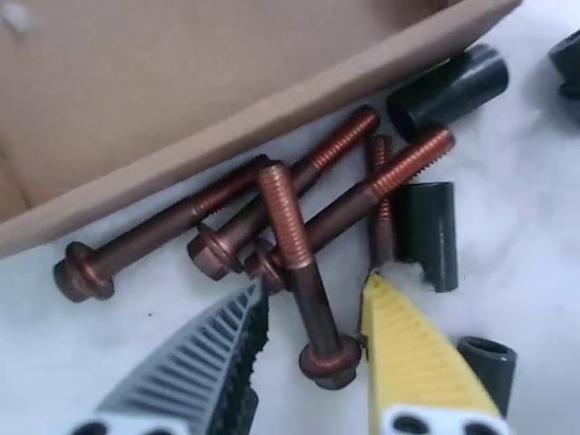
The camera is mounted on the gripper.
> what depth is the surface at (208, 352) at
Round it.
Looks like 10 centimetres.
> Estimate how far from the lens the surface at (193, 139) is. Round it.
About 8 centimetres.
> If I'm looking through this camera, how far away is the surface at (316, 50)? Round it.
The camera is 12 centimetres from the surface at (316, 50).
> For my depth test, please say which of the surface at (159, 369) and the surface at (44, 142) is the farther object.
Farther: the surface at (44, 142)
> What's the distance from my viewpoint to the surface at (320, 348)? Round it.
11 centimetres or so.
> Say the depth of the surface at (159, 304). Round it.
It's about 13 centimetres away.
